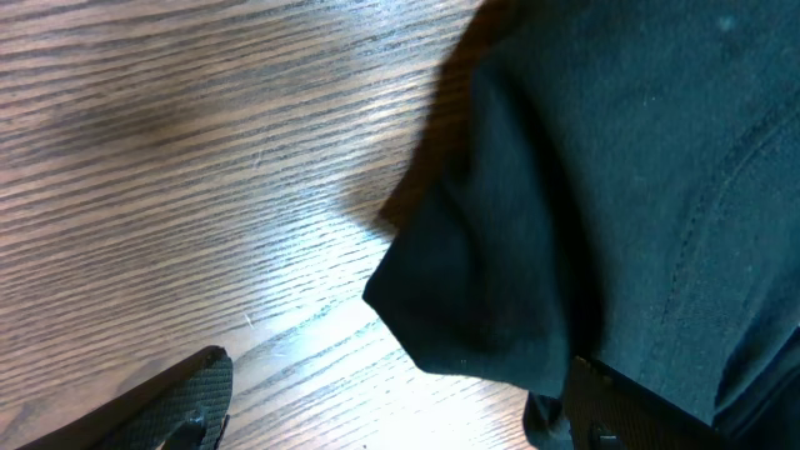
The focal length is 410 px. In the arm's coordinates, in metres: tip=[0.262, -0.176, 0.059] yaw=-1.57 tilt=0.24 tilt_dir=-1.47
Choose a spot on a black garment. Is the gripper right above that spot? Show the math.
Black garment: at (598, 244)
Where the gripper would land: (356, 240)
Offset right in the picture ≈ 0.076 m
Offset up in the picture ≈ 0.009 m
Picture right, in the arm's axes = (cos(yaw), sin(yaw)) = (cos(-1.57), sin(-1.57)) = (0.001, -1.000)
Picture up, in the arm's axes = (-sin(yaw), cos(yaw)) = (1.000, 0.001)
Move = offset right × picture right + offset up × picture up = 0.076 × (0.001, -1.000) + 0.009 × (1.000, 0.001) = (0.009, -0.076) m
Goal = tip + move = (0.262, -0.176) + (0.009, -0.076) = (0.271, -0.252) m
Length of the move = √(0.009² + (-0.076)²) = 0.077 m
Lined up (within 0.02 m)? 0.077 ≥ 0.02, so no
